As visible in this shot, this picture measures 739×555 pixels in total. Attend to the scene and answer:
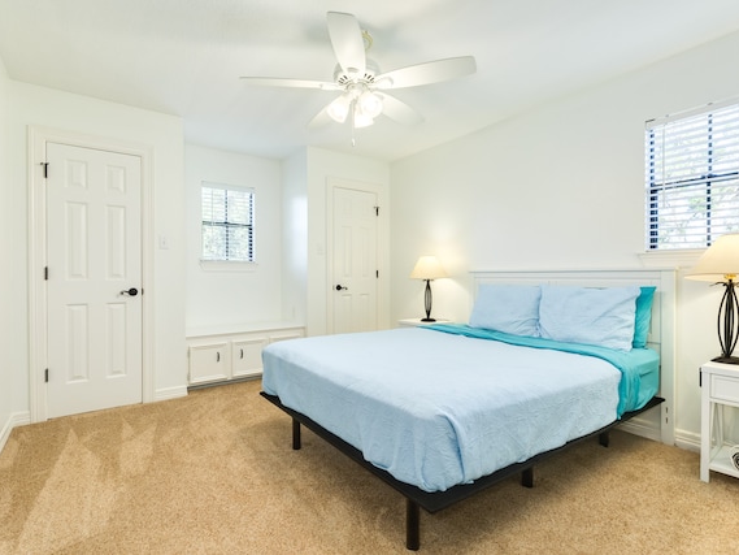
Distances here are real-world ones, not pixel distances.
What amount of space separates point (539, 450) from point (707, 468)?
1133mm

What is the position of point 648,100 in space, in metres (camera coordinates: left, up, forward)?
(-1.86, 1.18, 2.70)

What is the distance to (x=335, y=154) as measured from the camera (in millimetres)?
4431

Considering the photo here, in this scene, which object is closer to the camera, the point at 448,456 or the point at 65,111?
the point at 448,456

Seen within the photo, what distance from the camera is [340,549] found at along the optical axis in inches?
60.1

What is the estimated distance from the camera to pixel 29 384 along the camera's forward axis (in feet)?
9.02

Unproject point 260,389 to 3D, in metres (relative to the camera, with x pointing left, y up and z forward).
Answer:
(1.05, -1.07, 3.68)

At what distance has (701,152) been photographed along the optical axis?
2.53 meters

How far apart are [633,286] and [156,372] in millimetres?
3723

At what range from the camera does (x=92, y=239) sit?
300 cm

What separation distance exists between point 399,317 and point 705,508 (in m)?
3.23

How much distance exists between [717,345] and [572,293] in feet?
2.68

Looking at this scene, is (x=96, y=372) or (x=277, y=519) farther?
(x=96, y=372)

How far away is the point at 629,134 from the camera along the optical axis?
2.79 metres

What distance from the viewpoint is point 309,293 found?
4.23m

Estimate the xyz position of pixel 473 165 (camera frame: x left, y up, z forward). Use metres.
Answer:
(-1.01, 1.10, 3.89)

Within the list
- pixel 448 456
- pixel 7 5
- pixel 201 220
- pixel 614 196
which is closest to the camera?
pixel 448 456

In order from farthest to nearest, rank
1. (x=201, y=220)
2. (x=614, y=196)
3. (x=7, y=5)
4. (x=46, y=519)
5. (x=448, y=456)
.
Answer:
1. (x=201, y=220)
2. (x=614, y=196)
3. (x=7, y=5)
4. (x=46, y=519)
5. (x=448, y=456)

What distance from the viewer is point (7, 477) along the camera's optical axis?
200 centimetres

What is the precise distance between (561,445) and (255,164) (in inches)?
163

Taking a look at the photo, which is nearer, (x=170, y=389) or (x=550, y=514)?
(x=550, y=514)

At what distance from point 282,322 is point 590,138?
3387 millimetres

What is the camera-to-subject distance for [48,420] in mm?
2793
